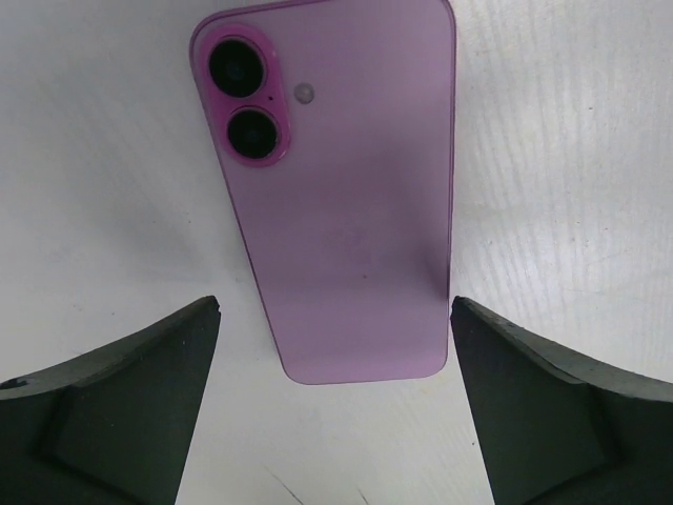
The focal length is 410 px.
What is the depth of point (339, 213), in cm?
13.7
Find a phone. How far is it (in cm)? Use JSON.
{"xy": [326, 94], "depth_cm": 11.6}
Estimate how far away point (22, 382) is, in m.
0.076
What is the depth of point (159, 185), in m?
0.135
